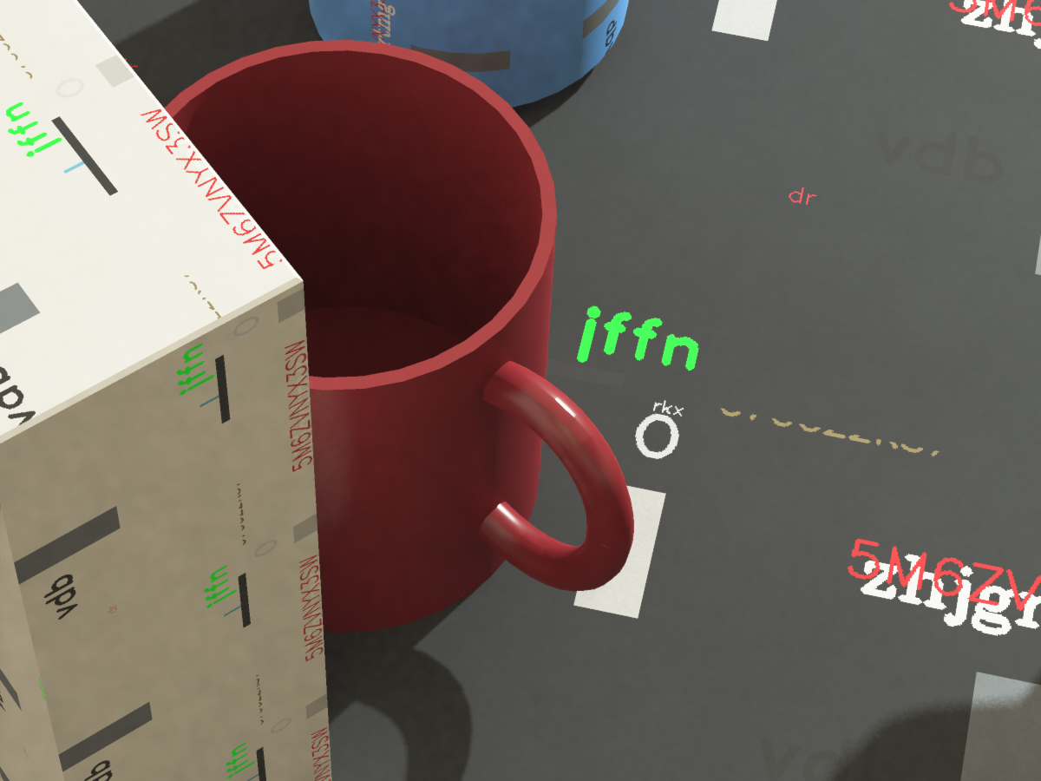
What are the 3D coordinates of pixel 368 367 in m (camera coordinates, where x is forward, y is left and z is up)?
(0.684, 0.037, 0.006)

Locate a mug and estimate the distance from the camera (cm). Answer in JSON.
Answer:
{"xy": [399, 284], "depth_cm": 68.3}

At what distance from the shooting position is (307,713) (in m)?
0.58

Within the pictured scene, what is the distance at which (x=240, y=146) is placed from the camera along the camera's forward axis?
2.071 ft

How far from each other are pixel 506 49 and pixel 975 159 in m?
0.12

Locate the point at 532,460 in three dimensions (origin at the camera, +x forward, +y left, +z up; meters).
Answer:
(0.644, -0.003, -0.016)

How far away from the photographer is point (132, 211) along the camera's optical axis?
0.47m

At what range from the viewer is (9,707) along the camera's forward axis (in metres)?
0.56

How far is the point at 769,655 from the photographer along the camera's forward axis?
0.65 meters

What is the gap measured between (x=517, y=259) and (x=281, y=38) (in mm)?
141

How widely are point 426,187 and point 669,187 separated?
95mm

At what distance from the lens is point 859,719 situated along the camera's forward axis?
64.0 cm

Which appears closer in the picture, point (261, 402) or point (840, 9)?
point (261, 402)

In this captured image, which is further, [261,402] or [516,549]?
[516,549]

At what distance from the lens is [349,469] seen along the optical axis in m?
0.59

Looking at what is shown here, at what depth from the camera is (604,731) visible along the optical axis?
0.64 m

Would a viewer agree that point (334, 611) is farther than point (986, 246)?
No

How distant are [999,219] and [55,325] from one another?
0.33 meters
